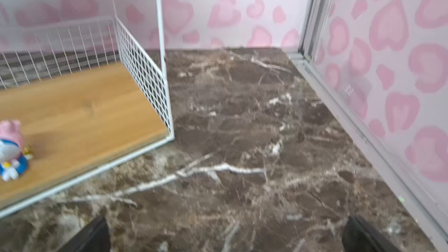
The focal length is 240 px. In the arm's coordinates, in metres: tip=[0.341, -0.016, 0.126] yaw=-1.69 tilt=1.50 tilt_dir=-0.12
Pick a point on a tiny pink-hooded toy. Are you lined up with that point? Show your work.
Tiny pink-hooded toy: at (2, 151)
Spot straight below the gripper: below the picture
Error right in the picture ≈ -0.190 m
Error up in the picture ≈ 0.095 m
Picture right, in the arm's axes = (cos(yaw), sin(yaw)) = (cos(-1.69), sin(-1.69)) = (-0.119, -0.993)
Picture up, in the arm's axes = (-sin(yaw), cos(yaw)) = (0.993, -0.119)
Move = error right × picture right + error up × picture up = -0.190 × (-0.119, -0.993) + 0.095 × (0.993, -0.119) = (0.117, 0.177) m
Goal = tip + move = (0.341, -0.016) + (0.117, 0.177) = (0.458, 0.161) m
Distance to move = √(0.117² + 0.177²) = 0.212 m
Lined up (within 0.02 m)? 0.212 ≥ 0.02, so no
